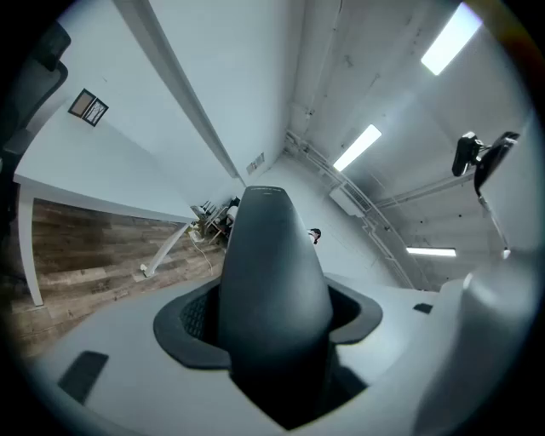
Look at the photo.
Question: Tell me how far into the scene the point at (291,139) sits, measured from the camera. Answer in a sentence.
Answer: Relative to the camera, the point at (291,139) sits at a depth of 99.9 in.

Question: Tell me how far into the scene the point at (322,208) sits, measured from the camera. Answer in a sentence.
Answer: Relative to the camera, the point at (322,208) sits at a depth of 118.1 in.

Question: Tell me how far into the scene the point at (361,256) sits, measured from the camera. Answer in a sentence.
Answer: Relative to the camera, the point at (361,256) sits at a depth of 113.1 in.

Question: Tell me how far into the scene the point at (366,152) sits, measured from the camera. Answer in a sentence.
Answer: Relative to the camera, the point at (366,152) sits at a depth of 64.9 in.

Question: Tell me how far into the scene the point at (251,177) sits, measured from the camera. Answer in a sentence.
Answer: Relative to the camera, the point at (251,177) sits at a depth of 109.1 in.

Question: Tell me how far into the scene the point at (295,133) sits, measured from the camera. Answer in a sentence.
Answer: Relative to the camera, the point at (295,133) sits at a depth of 92.0 in.

